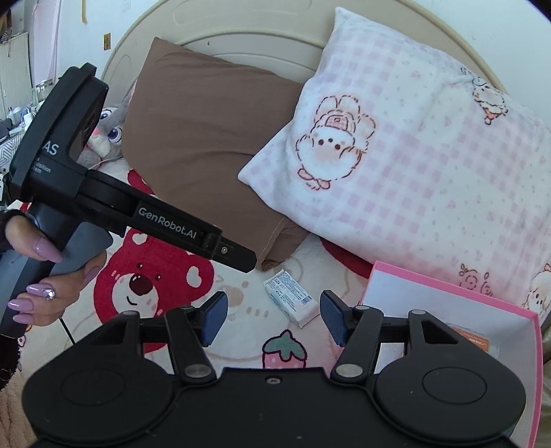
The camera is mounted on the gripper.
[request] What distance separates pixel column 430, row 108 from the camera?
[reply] 28.9 centimetres.
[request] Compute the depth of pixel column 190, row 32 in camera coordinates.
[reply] 50.5 centimetres.
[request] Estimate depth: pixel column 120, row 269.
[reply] 41.1 centimetres.
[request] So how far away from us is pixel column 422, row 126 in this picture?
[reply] 30.2 centimetres.
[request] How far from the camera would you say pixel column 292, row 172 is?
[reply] 36.2 centimetres.
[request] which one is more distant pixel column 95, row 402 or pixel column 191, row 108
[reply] Pixel column 191, row 108.
